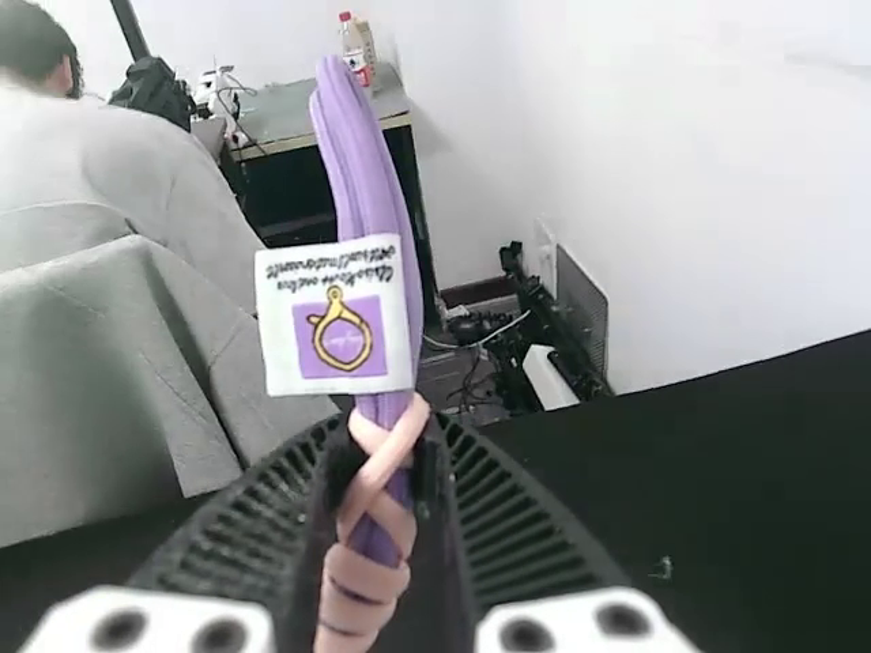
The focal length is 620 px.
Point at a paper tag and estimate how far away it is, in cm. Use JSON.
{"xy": [336, 323], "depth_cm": 12.5}
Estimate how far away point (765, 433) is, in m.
0.50
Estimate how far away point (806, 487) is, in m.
0.45
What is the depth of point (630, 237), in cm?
99.7
